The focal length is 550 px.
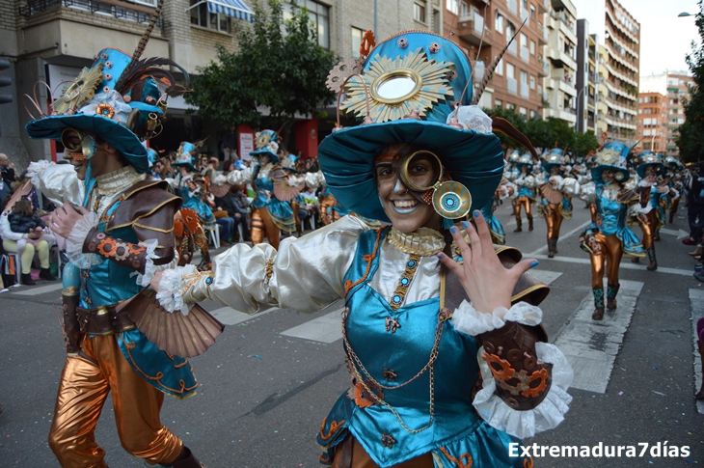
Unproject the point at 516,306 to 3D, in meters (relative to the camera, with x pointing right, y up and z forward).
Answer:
(0.46, -0.20, 1.53)

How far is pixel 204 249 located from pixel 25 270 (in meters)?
4.09

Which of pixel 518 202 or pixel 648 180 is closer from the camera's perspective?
pixel 648 180

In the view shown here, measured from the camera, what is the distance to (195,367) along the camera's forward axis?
5.18 m

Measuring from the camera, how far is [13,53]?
13.9 m

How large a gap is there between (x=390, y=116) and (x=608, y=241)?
6043mm

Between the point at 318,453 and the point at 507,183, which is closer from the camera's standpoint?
the point at 318,453

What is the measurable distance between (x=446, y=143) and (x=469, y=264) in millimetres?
443

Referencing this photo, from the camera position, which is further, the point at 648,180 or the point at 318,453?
the point at 648,180

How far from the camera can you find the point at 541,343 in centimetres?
161

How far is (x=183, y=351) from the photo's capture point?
7.86 ft

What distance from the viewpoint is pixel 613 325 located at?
645cm

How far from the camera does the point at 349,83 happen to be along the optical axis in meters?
1.99

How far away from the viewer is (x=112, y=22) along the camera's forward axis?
14.0m

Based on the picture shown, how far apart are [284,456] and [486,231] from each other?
8.56ft

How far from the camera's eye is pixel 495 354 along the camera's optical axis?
1.54 m

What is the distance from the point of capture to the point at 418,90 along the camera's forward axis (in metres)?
1.84

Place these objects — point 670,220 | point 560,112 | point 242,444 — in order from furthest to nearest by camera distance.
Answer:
point 560,112 > point 670,220 > point 242,444

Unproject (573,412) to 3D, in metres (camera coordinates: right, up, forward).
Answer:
(1.70, -1.37, 4.21)

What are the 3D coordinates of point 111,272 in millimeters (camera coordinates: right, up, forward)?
(-1249, -200, 2854)

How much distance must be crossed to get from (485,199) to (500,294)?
61 cm

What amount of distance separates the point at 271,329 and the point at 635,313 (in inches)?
182

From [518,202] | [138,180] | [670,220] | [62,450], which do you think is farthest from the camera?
[670,220]
